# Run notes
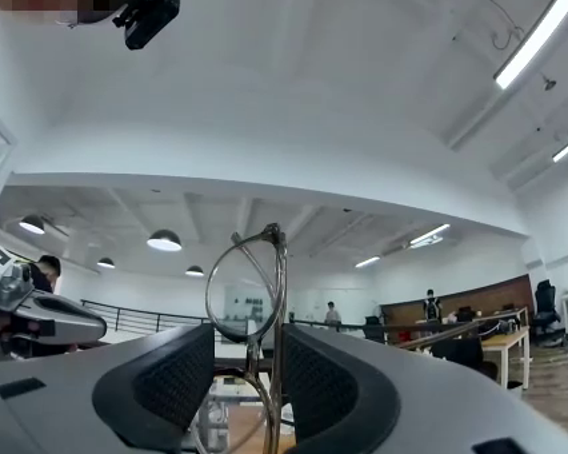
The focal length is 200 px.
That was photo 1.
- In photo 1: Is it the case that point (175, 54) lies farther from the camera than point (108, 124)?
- Yes
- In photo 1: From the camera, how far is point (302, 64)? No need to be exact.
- 1.9 metres
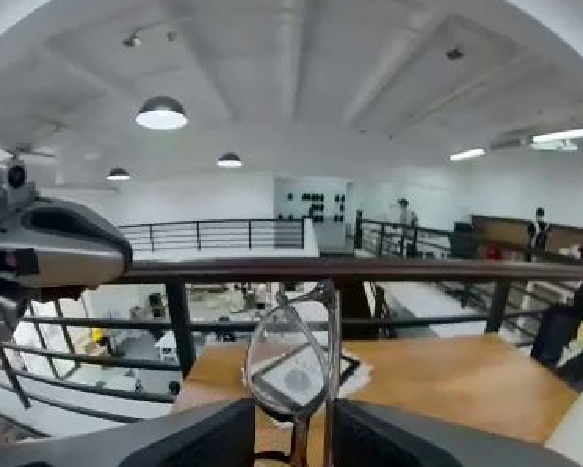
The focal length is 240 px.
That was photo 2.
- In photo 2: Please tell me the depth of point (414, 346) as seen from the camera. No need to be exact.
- 0.6 metres
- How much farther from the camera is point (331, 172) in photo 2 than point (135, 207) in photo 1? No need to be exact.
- 1.9 metres
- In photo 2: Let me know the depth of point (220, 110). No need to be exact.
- 4.8 metres
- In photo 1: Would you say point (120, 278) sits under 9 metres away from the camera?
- Yes
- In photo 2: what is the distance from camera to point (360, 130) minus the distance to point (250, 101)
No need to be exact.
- 0.8 metres
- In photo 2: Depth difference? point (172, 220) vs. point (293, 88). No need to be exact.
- 1.7 metres
